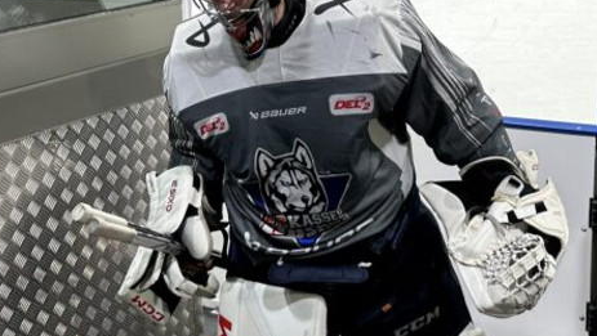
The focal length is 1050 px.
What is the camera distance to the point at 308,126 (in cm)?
232

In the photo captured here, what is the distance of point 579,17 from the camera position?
848 cm

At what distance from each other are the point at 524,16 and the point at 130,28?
5.98m

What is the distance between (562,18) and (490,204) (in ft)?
20.7

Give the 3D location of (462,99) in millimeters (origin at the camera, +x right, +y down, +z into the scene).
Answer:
(377, -157, 2438)

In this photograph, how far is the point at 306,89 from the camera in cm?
233

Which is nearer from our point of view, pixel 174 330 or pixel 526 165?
pixel 526 165

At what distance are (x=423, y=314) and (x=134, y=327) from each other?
0.88m

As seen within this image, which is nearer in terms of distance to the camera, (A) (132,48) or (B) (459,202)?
(B) (459,202)

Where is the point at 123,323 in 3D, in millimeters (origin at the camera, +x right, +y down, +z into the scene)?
(-486, 433, 2908)

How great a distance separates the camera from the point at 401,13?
7.81 ft

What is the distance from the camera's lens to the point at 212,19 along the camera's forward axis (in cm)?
246

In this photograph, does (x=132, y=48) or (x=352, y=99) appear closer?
(x=352, y=99)

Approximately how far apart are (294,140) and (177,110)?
0.32 meters

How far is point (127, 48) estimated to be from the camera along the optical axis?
2.93 meters

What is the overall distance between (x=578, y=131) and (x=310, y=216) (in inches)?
61.2

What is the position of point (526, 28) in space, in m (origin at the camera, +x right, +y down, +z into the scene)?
(1.79, -1.09, 8.32)

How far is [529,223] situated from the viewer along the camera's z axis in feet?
7.72

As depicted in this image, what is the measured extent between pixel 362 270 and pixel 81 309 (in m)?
0.83

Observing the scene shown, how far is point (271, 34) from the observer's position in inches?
92.1

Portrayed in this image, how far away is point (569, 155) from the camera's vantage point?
366 centimetres
